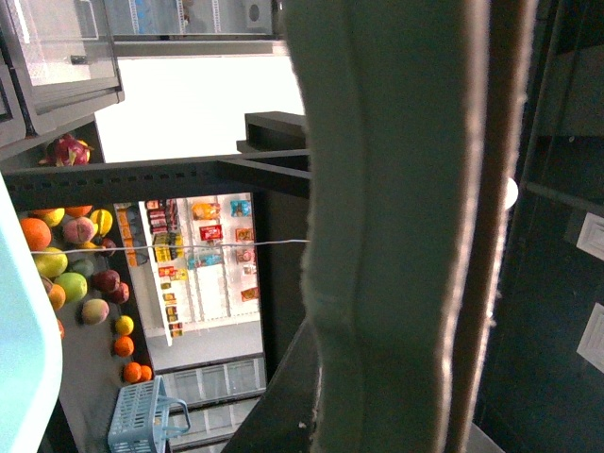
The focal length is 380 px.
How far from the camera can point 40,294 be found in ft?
0.656

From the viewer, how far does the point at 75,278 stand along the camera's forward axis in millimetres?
991

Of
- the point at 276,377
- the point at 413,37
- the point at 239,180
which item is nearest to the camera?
the point at 413,37

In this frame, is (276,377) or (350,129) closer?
(350,129)

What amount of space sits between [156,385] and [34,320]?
4.602 feet

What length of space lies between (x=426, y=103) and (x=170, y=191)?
628 millimetres

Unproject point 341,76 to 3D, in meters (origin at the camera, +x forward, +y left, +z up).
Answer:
(0.054, -0.006, 0.022)

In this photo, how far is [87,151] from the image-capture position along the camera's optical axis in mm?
1067

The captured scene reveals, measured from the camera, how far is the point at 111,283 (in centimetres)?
127.5

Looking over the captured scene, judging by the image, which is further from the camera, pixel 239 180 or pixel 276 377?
pixel 239 180

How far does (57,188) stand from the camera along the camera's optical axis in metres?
0.580

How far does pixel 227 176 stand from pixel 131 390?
117.5cm

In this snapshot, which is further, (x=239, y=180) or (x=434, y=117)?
(x=239, y=180)

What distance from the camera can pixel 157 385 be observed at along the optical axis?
1.420 metres

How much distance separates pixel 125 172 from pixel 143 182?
0.032m

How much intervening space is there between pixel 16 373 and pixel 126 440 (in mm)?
1297

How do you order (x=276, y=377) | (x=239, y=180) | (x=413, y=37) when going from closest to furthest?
(x=413, y=37)
(x=276, y=377)
(x=239, y=180)

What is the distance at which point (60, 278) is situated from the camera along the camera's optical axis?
0.964m

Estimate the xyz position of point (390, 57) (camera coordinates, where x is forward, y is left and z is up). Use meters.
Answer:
(0.052, -0.012, 0.024)

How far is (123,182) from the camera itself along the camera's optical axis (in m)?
0.601

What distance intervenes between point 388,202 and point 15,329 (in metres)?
0.218

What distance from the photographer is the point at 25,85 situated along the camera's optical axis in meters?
0.615

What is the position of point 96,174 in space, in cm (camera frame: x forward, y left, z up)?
(58.5, 32.0, 8.8)
